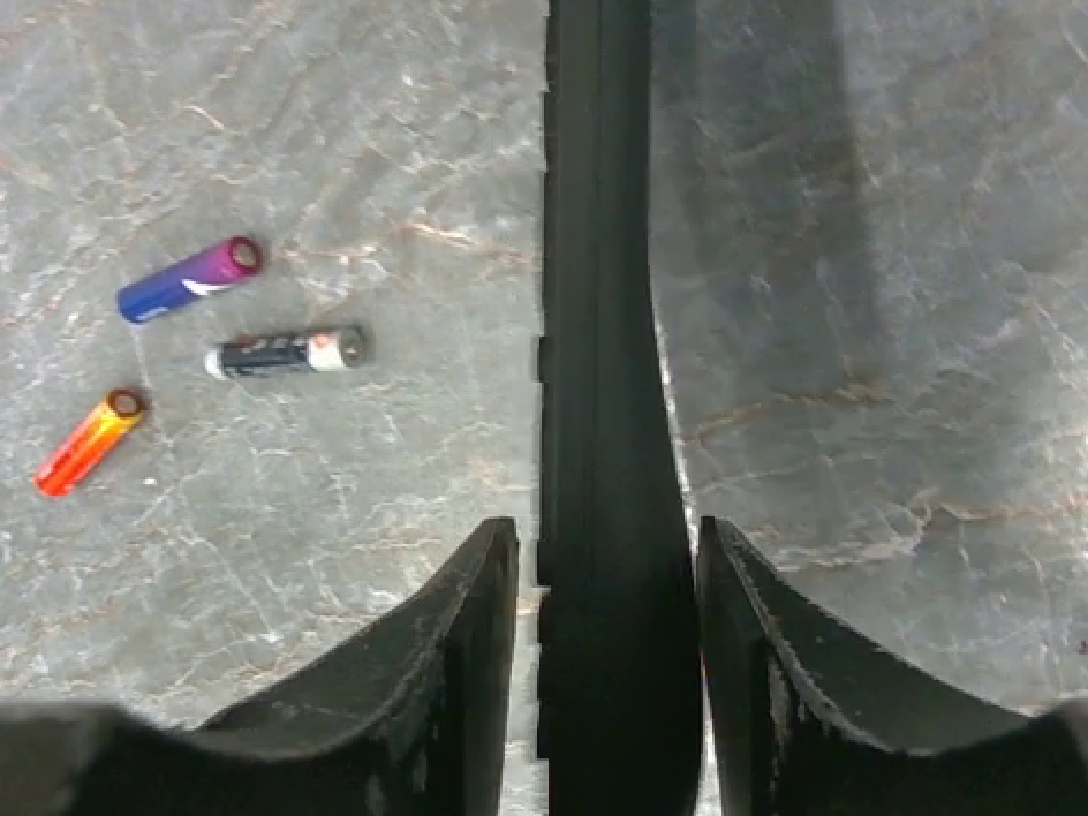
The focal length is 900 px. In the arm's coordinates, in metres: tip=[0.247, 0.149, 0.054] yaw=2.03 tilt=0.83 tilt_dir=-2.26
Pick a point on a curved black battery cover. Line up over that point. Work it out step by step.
Curved black battery cover: at (618, 736)
Going straight down, the gripper lands at: (604, 542)
Offset right in the picture: about 0.011 m
Offset up in the picture: about -0.023 m
Picture right, in the arm's axes = (cos(yaw), sin(yaw)) = (cos(2.03), sin(2.03)) = (-0.443, 0.896)
Picture up, in the arm's axes = (-sin(yaw), cos(yaw)) = (-0.896, -0.443)
Move = offset right * picture right + offset up * picture up = 0.011 * (-0.443, 0.896) + (-0.023) * (-0.896, -0.443) = (0.016, 0.020) m
New position = tip + move = (0.247, 0.149) + (0.016, 0.020) = (0.263, 0.169) m
Length of the move = sqrt(0.016^2 + 0.020^2) = 0.026 m
Lined up before the move (within 0.02 m)? 0.026 >= 0.02, so no
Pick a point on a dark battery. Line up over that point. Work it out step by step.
Dark battery: at (303, 351)
Going straight down, the gripper lands at: (604, 542)
Offset right in the picture: about -0.092 m
Offset up in the picture: about 0.029 m
Picture right, in the arm's axes = (cos(yaw), sin(yaw)) = (cos(2.03), sin(2.03)) = (-0.443, 0.896)
Picture up, in the arm's axes = (-sin(yaw), cos(yaw)) = (-0.896, -0.443)
Move = offset right * picture right + offset up * picture up = -0.092 * (-0.443, 0.896) + 0.029 * (-0.896, -0.443) = (0.015, -0.095) m
New position = tip + move = (0.247, 0.149) + (0.015, -0.095) = (0.262, 0.054) m
Length of the move = sqrt(0.015^2 + (-0.095)^2) = 0.096 m
Lined up before the move (within 0.02 m)? 0.096 >= 0.02, so no
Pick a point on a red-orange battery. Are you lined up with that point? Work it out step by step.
Red-orange battery: at (118, 413)
Going straight down, the gripper lands at: (604, 542)
Offset right in the picture: about -0.158 m
Offset up in the picture: about 0.011 m
Picture right, in the arm's axes = (cos(yaw), sin(yaw)) = (cos(2.03), sin(2.03)) = (-0.443, 0.896)
Picture up, in the arm's axes = (-sin(yaw), cos(yaw)) = (-0.896, -0.443)
Move = offset right * picture right + offset up * picture up = -0.158 * (-0.443, 0.896) + 0.011 * (-0.896, -0.443) = (0.060, -0.146) m
New position = tip + move = (0.247, 0.149) + (0.060, -0.146) = (0.307, 0.003) m
Length of the move = sqrt(0.060^2 + (-0.146)^2) = 0.158 m
Lined up (within 0.02 m)? 0.158 >= 0.02, so no
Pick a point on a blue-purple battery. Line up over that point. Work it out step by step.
Blue-purple battery: at (231, 259)
Going straight down, the gripper lands at: (604, 542)
Offset right in the picture: about -0.111 m
Offset up in the picture: about 0.050 m
Picture right, in the arm's axes = (cos(yaw), sin(yaw)) = (cos(2.03), sin(2.03)) = (-0.443, 0.896)
Picture up, in the arm's axes = (-sin(yaw), cos(yaw)) = (-0.896, -0.443)
Move = offset right * picture right + offset up * picture up = -0.111 * (-0.443, 0.896) + 0.050 * (-0.896, -0.443) = (0.004, -0.122) m
New position = tip + move = (0.247, 0.149) + (0.004, -0.122) = (0.251, 0.027) m
Length of the move = sqrt(0.004^2 + (-0.122)^2) = 0.122 m
Lined up before the move (within 0.02 m)? 0.122 >= 0.02, so no
